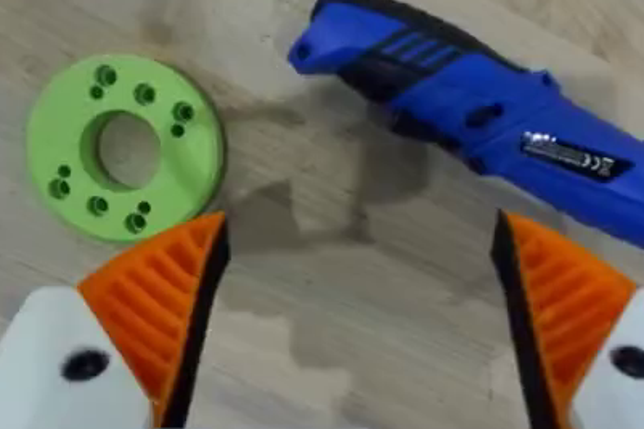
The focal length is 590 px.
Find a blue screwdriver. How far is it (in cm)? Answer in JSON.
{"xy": [501, 93], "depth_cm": 24.7}
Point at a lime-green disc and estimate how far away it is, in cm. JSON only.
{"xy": [126, 147], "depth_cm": 27.9}
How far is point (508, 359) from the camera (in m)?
0.302
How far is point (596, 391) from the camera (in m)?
0.112
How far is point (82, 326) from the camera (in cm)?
12.5
